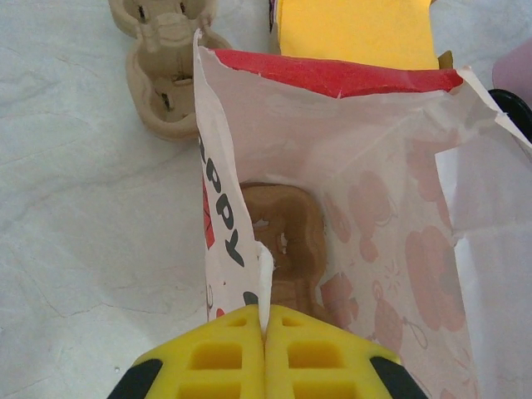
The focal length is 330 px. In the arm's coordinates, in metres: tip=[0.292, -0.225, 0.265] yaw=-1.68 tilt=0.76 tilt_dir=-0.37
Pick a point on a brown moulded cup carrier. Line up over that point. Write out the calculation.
Brown moulded cup carrier: at (287, 218)
Where the gripper would land: (202, 300)
Gap right in the picture: about 0.077 m
Gap up in the picture: about 0.078 m
Picture right, in the arm's axes = (cos(yaw), sin(yaw)) = (cos(-1.68), sin(-1.68)) = (-0.109, -0.994)
Picture up, in the arm's axes = (-sin(yaw), cos(yaw)) = (0.994, -0.109)
Move = gap right * picture right + gap up * picture up = 0.077 * (-0.109, -0.994) + 0.078 * (0.994, -0.109) = (0.069, -0.085) m
New position = tip + move = (0.292, -0.225) + (0.069, -0.085) = (0.361, -0.310) m
Distance to move = sqrt(0.069^2 + (-0.085)^2) = 0.109 m
Lined up already (within 0.02 m)? 0.109 >= 0.02, so no
